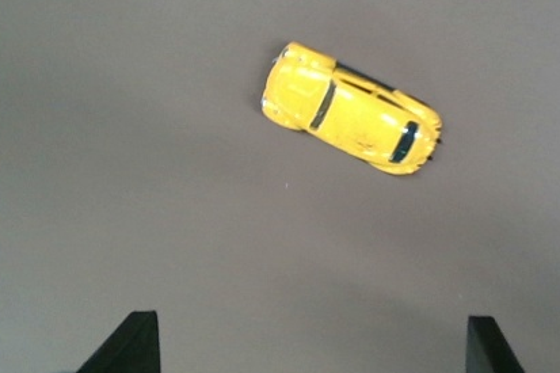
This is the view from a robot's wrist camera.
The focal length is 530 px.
fingertips to the yellow beetle car along approach axis ... 13.6 centimetres
the yellow beetle car vertical offset from gripper line, end-effector frame ... Up 6.6 centimetres
the yellow beetle car horizontal offset from tool tip ... Left 0.7 centimetres
